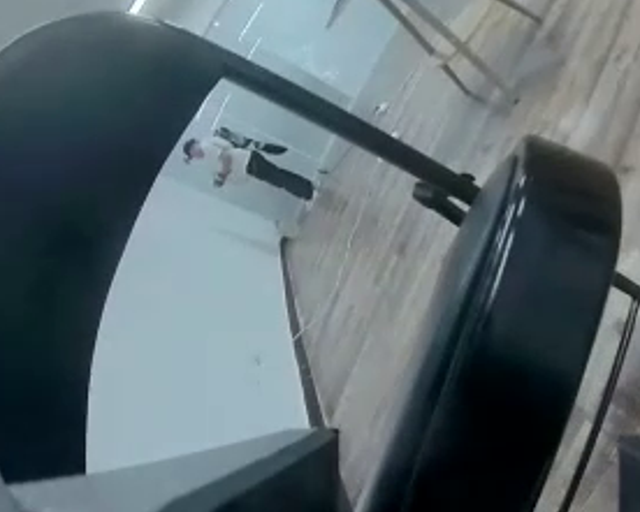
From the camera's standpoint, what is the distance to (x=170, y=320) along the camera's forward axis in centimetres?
205.6

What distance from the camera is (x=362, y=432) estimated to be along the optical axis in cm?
124.0

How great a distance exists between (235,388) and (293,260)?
7.365 ft

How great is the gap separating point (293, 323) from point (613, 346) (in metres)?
2.334

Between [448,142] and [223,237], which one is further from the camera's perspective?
[223,237]

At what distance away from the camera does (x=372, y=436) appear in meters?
1.167

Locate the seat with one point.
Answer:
(469, 429)

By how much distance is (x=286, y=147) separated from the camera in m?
4.799

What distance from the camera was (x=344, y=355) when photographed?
65.38 inches

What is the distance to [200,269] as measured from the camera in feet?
9.675

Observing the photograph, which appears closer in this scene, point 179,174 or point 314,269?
point 314,269

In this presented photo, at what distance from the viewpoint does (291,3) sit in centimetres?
433.8

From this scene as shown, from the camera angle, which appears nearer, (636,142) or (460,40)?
(636,142)

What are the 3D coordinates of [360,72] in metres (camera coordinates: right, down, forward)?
(0.414, -2.537, 4.640)

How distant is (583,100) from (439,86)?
1.245 metres

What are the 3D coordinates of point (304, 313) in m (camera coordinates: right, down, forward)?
(-0.116, 0.413, 2.608)

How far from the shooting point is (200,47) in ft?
0.827

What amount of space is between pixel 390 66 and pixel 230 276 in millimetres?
2649
